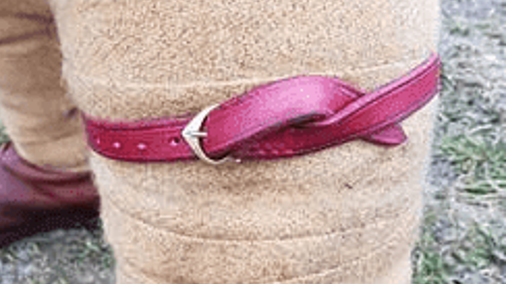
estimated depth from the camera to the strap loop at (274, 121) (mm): 487
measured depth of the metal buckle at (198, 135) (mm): 497
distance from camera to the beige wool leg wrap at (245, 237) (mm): 509
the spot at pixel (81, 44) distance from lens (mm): 519
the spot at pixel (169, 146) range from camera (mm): 507
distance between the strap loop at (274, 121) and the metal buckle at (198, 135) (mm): 30
